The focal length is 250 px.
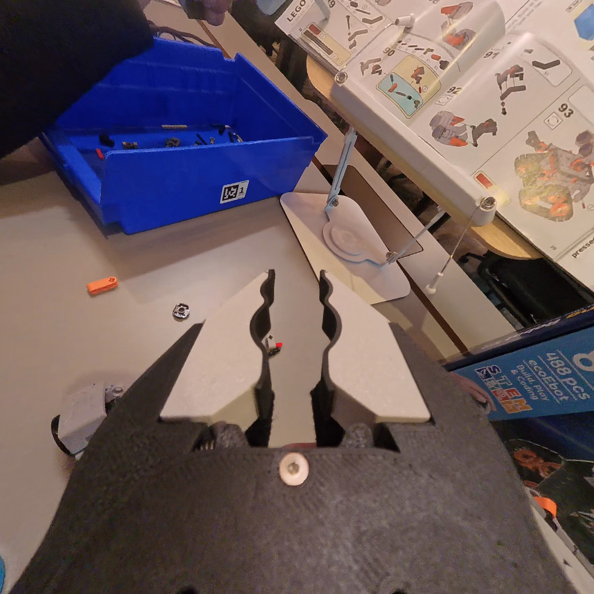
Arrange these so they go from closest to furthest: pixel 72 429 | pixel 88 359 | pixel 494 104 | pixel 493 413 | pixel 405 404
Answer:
pixel 405 404
pixel 72 429
pixel 88 359
pixel 494 104
pixel 493 413

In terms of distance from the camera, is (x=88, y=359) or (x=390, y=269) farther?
(x=390, y=269)

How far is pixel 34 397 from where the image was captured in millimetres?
181

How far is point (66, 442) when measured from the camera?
15.0 cm

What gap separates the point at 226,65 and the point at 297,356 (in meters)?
0.45

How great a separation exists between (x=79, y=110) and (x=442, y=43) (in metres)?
0.42

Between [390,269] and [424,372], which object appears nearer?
[424,372]

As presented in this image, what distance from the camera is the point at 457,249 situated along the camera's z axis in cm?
222.1

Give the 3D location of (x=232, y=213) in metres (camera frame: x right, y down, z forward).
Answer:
(-0.090, -0.117, 0.351)

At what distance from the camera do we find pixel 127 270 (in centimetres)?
25.4

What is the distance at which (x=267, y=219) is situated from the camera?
371mm

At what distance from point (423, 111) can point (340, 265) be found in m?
0.20

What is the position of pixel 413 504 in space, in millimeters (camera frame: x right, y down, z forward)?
(21, 37, 45)

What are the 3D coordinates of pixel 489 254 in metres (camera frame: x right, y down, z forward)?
(0.945, -0.210, 1.221)

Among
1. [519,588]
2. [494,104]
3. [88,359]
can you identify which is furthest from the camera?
[494,104]

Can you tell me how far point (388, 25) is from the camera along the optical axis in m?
0.26

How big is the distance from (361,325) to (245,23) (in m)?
2.84

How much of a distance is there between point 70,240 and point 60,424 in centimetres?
18.5

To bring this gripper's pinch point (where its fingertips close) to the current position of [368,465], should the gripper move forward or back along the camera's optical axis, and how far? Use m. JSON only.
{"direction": "back", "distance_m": 0.102}

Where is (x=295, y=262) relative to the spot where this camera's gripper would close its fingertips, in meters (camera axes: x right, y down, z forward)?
(-0.002, -0.033, 0.194)

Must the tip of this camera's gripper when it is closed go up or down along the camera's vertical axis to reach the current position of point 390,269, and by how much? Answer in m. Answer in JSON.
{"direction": "up", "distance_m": 0.030}

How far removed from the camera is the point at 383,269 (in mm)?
405

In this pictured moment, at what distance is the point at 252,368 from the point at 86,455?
0.04 metres

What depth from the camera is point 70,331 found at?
210 mm

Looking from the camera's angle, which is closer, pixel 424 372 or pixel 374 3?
pixel 424 372

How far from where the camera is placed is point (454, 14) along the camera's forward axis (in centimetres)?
24.2

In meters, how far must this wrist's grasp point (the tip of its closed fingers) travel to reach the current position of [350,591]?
0.13
